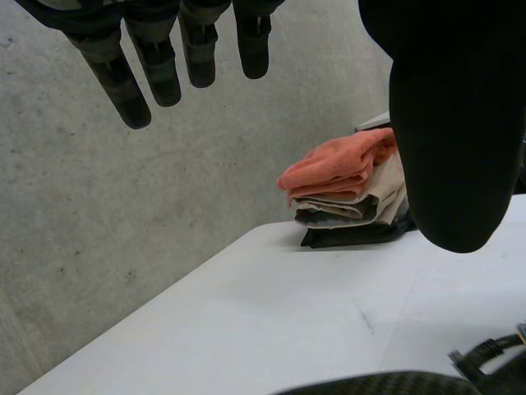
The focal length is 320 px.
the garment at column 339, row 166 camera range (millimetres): 568
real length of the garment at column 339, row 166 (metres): 0.229
